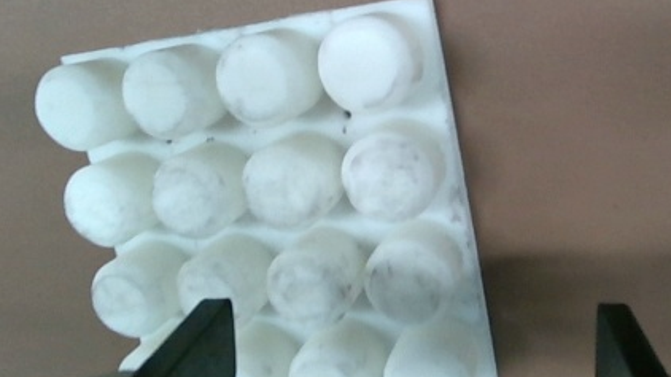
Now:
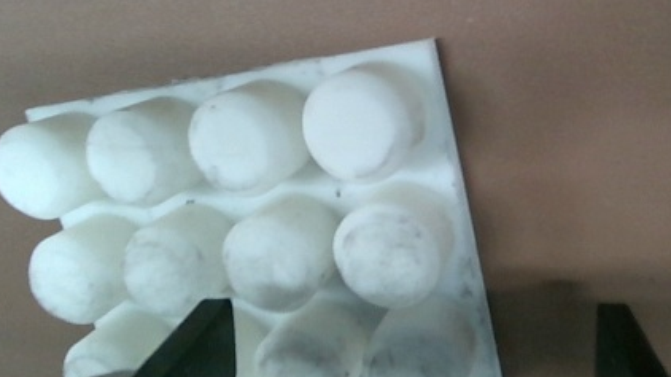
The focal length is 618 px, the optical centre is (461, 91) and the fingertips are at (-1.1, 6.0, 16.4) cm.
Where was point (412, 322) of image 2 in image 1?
[409, 236]
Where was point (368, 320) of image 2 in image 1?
[368, 245]
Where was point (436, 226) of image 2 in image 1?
[431, 154]
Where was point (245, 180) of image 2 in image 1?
[266, 111]
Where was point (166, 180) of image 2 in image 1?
[194, 113]
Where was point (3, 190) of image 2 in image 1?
[45, 123]
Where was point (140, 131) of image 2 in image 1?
[173, 68]
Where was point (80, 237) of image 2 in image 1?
[112, 168]
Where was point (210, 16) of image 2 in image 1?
out of view
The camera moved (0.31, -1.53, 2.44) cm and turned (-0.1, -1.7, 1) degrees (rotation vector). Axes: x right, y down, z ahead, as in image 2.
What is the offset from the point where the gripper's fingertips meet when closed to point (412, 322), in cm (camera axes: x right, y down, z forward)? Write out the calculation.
In image 1: (409, 236)
Lens distortion: small
Without the rotation = (409, 236) rotated by (0.1, 1.7, -1) degrees = (430, 235)
Parallax in y = 235 − 322 = -87 px
Pixels from centre = 235 − 91 = 144 px
Depth = (focal length × move down − pixels from centre × move ahead) / parallax = (618 × (-1.53) − 144 × 2.44) / (-87) = (-945.54 − 351.36) / (-87) = -1296.9 / (-87) = 14.9 cm
Right of the camera = (x − centre x) × depth / focal length = (412 − 461) × 14.9 / 618 = -1.2 cm
Down from the camera = (y − centre y) × depth / focal length = (322 − 91) × 14.9 / 618 = 5.6 cm
From the fingertips = (right, down, depth) − fingertips = (-1.2, 5.6, 14.9) − (-1.1, 6.0, 16.4) = (-0.1, -0.4, -1.5) cm
Would closing now pinch that exact spot? yes
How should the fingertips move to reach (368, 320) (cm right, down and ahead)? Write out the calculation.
In image 1: (368, 245)
Lens distortion: small
Without the rotation = (368, 245) rotated by (0.1, 1.7, -1) degrees = (389, 245)
Parallax in y = 245 − 320 = -75 px
Pixels from centre = 245 − 91 = 154 px
Depth = (focal length × move down − pixels from centre × move ahead) / parallax = (618 × (-1.53) − 154 × 2.44) / (-75) = (-945.54 − 375.76) / (-75) = -1321.3 / (-75) = 17.6 cm
Right of the camera = (x − centre x) × depth / focal length = (368 − 461) × 17.6 / 618 = -2.6 cm
Down from the camera = (y − centre y) × depth / focal length = (320 − 91) × 17.6 / 618 = 6.5 cm
From the fingertips = (right, down, depth) − fingertips = (-2.6, 6.5, 17.6) − (-1.1, 6.0, 16.4) = (-1.5, 0.5, 1.2) cm
Would closing now pinch that exact spot? maybe
